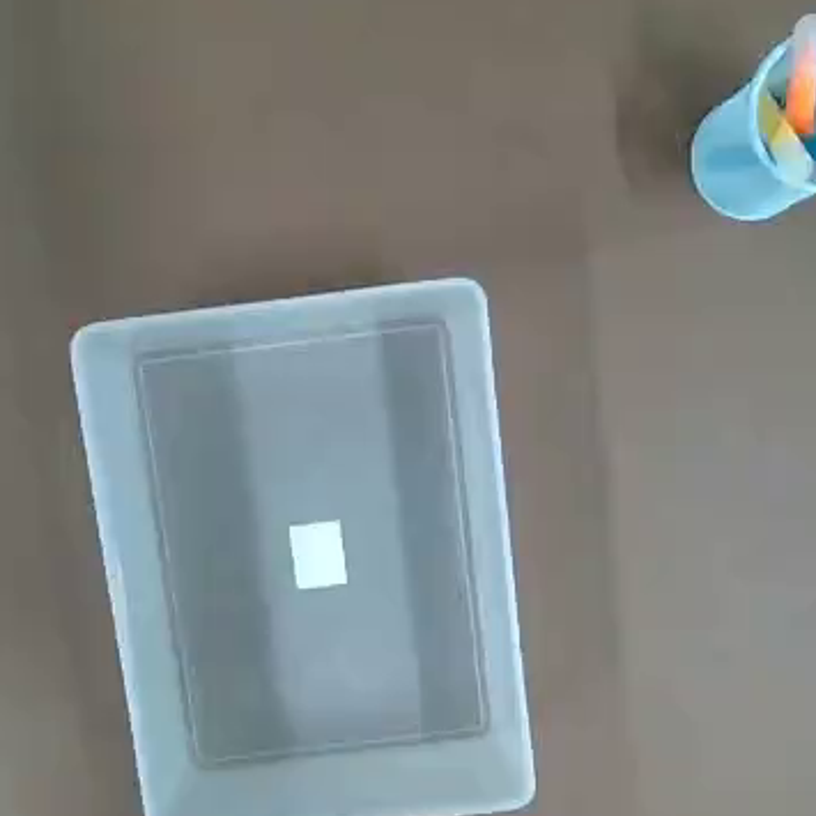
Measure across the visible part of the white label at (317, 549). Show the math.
Real span ~ 4.6 cm
Edges: (314, 522), (321, 586)
Apparent span = sqrt((321 - 314)**2 + (586 - 522)**2) = 64 px
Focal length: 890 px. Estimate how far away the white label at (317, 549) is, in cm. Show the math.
Depth = focal length * real span / apparent span = 890 * 4.6 / 64 = 64.0 cm
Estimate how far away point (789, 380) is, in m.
0.608
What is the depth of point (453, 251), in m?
0.599
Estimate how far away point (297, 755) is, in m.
0.645
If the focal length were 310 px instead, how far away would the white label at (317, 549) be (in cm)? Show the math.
Depth = focal length * real span / apparent span = 310 * 4.6 / 64 = 22.3 cm
